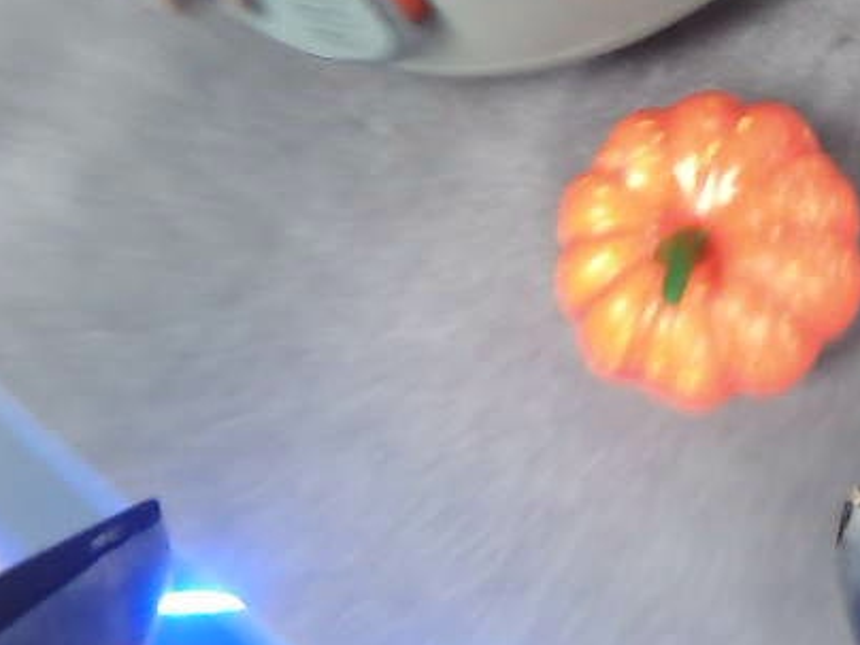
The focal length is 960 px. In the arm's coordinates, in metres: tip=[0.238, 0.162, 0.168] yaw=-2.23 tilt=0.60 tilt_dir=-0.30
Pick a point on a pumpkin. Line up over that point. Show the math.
Pumpkin: at (709, 271)
Where the gripper would land: (625, 527)
Gap right in the picture ≈ 0.027 m
Gap up in the picture ≈ 0.063 m
Picture right, in the arm's axes = (cos(yaw), sin(yaw)) = (cos(-2.23), sin(-2.23)) = (-0.612, -0.790)
Picture up, in the arm's axes = (-sin(yaw), cos(yaw)) = (0.790, -0.612)
Move = gap right * picture right + gap up * picture up = 0.027 * (-0.612, -0.790) + 0.063 * (0.790, -0.612) = (0.033, -0.060) m
New position = tip + move = (0.238, 0.162) + (0.033, -0.060) = (0.271, 0.102) m
Distance to move = sqrt(0.033^2 + (-0.060)^2) = 0.068 m
Already lined up (within 0.02 m)? 0.068 >= 0.02, so no
